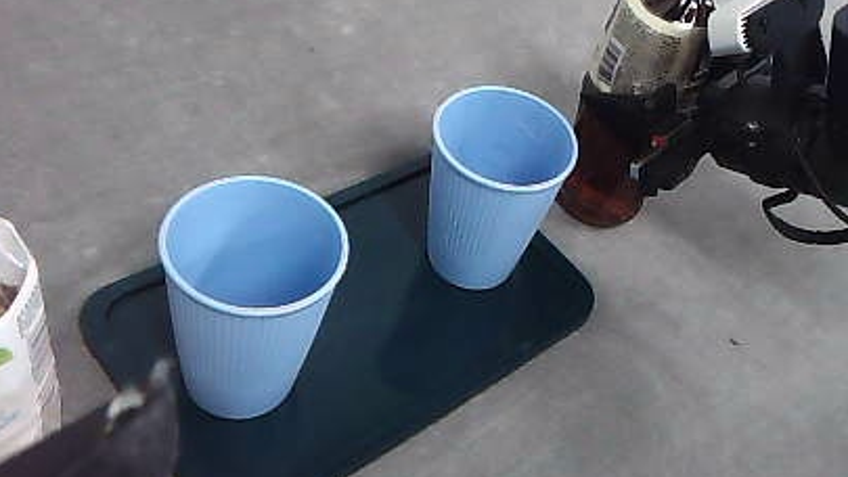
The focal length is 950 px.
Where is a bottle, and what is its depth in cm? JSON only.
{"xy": [652, 47], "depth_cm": 53.1}
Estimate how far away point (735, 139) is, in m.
0.542
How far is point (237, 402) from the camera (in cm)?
47.9
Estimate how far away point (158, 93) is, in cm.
65.0
